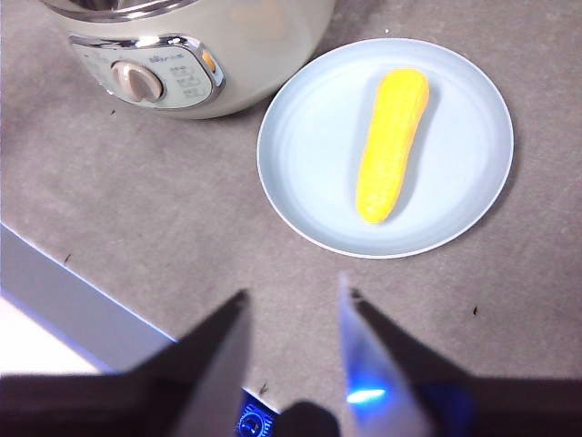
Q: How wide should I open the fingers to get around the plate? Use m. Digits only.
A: 0.199
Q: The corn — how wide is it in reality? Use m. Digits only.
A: 0.035
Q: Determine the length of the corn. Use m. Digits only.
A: 0.131
